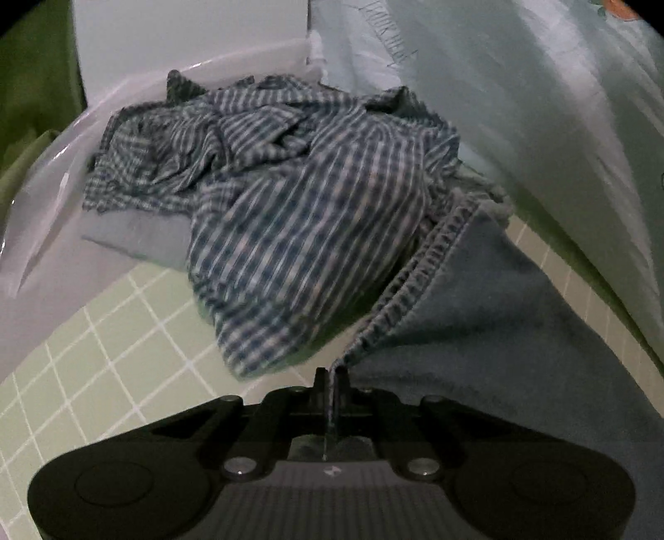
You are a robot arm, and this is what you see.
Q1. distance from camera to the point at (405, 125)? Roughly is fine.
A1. 23 cm

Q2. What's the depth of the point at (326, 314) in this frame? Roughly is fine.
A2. 18 cm

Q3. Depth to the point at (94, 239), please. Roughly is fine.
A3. 22 cm

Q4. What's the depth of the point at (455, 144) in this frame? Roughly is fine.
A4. 24 cm

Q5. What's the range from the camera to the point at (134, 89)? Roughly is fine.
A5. 27 cm

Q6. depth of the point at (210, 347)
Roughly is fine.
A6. 19 cm

